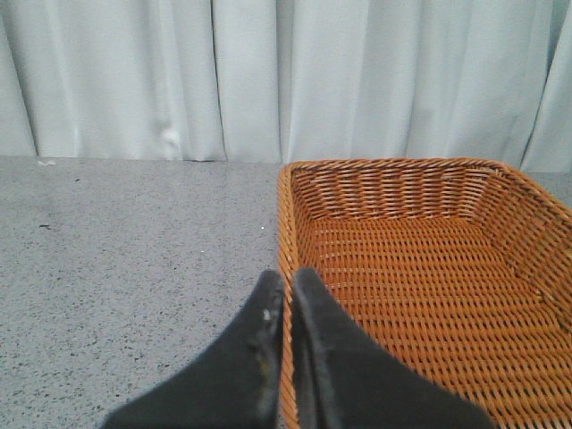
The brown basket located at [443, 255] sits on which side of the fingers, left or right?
Right
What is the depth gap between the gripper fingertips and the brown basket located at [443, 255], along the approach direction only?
Around 0.260 m
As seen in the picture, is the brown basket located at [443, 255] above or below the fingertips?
Above
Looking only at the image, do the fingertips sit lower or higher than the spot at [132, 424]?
Higher
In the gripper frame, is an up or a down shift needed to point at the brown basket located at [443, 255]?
Down
